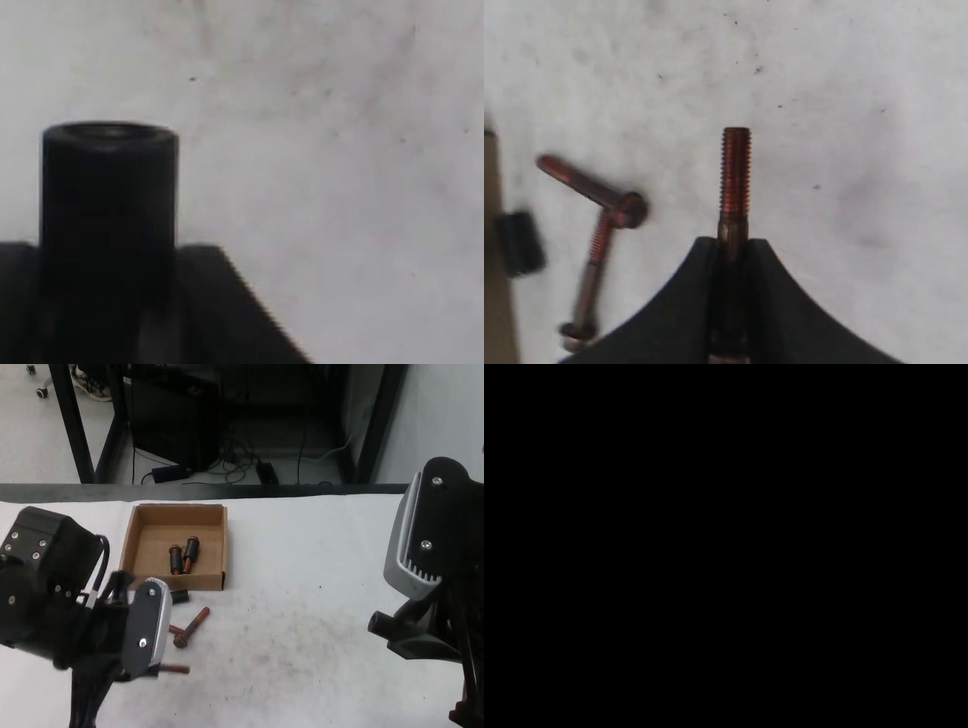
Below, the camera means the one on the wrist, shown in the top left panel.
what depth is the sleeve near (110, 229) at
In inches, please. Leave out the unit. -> 4.4
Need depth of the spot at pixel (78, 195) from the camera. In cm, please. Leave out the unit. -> 11.1
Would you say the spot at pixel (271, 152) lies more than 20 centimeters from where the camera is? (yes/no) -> Yes.
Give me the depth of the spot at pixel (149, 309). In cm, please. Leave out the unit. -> 11.3
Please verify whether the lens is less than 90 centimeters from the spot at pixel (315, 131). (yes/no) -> Yes.
